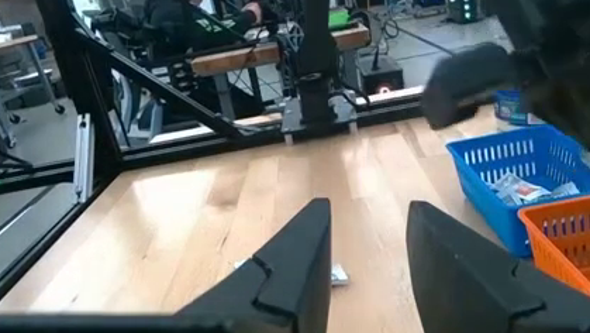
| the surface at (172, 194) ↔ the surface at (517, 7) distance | 518 millimeters |
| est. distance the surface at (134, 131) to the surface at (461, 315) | 765 millimeters |
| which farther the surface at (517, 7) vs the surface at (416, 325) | the surface at (416, 325) |
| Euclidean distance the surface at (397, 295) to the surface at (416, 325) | 38 millimeters |
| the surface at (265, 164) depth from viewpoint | 699 millimeters |
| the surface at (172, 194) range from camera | 659 millimeters |
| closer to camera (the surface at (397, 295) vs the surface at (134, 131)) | the surface at (397, 295) |
